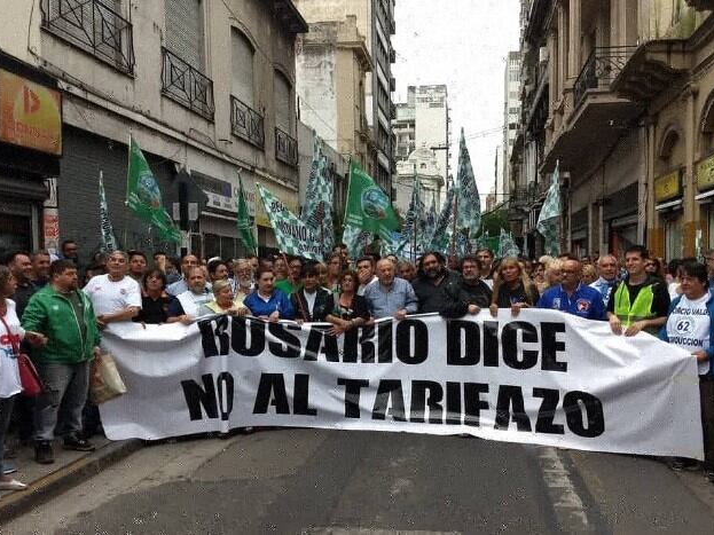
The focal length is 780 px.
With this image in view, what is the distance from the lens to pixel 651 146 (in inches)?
754

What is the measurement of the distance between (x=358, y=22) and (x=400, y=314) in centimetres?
5329

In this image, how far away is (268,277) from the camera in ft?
26.5

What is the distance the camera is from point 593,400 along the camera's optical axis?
684cm

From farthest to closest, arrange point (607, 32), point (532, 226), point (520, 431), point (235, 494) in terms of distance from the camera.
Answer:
point (532, 226) > point (607, 32) > point (520, 431) > point (235, 494)

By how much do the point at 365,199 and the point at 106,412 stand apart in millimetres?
5700

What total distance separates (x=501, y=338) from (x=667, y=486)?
2.05m

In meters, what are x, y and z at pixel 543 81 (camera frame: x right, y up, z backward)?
(9.54, 9.48, -39.52)

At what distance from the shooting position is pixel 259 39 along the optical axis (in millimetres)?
24308

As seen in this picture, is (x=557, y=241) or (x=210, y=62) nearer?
(x=557, y=241)

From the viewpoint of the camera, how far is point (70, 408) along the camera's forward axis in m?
6.87

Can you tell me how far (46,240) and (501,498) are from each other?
30.0ft

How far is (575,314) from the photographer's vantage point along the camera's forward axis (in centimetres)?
737

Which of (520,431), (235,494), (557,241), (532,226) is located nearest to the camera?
(235,494)

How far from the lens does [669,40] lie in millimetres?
15981

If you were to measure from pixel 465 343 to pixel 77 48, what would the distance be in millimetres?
9046

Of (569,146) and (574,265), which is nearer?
(574,265)

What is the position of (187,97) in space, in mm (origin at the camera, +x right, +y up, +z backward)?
(-3994, 3995, -18386)

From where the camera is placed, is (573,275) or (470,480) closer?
(470,480)

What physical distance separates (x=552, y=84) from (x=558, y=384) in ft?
89.0

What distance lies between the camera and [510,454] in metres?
6.65

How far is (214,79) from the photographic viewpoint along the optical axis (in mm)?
20225

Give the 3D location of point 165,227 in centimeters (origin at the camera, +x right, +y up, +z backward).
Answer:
(-258, 54, -1054)
